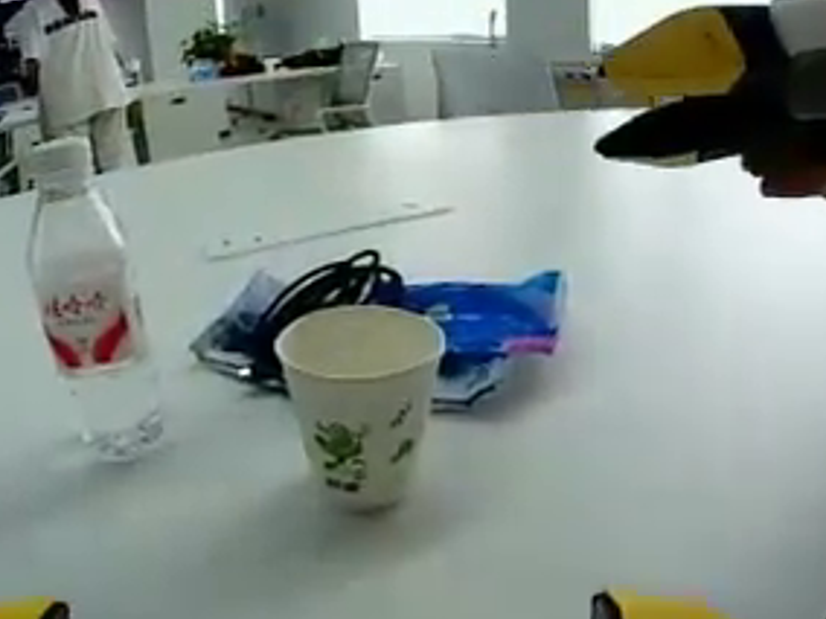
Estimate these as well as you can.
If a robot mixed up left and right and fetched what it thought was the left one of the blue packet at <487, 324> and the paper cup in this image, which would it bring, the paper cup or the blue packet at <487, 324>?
the blue packet
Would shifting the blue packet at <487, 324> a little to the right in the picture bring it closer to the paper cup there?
no
